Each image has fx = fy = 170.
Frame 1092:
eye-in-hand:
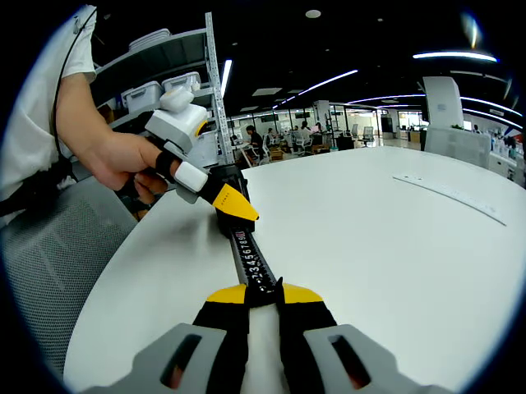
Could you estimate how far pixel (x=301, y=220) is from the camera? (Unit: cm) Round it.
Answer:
Roughly 22 cm from the viewpoint.
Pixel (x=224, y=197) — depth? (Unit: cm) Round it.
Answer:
It's 19 cm away.
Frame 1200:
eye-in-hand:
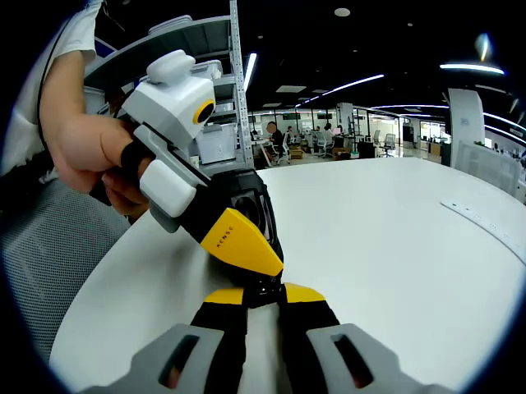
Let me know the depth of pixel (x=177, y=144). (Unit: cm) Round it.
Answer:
About 12 cm from the camera.
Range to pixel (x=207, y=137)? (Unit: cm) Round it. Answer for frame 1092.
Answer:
114 cm or so.
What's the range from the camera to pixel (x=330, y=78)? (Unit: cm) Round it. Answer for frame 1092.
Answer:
It's about 374 cm away.
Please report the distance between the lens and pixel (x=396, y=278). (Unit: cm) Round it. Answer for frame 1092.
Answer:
I'd say 10 cm.
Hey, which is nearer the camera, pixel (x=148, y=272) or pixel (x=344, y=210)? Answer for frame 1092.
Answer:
Looks like pixel (x=148, y=272).
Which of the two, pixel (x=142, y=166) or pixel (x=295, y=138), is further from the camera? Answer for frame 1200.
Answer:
Pixel (x=295, y=138) sits farther back.
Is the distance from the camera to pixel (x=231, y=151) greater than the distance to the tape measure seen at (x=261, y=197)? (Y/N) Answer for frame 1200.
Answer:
Y
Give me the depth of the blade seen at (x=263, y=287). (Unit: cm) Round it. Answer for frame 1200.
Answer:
I'd estimate 11 cm.
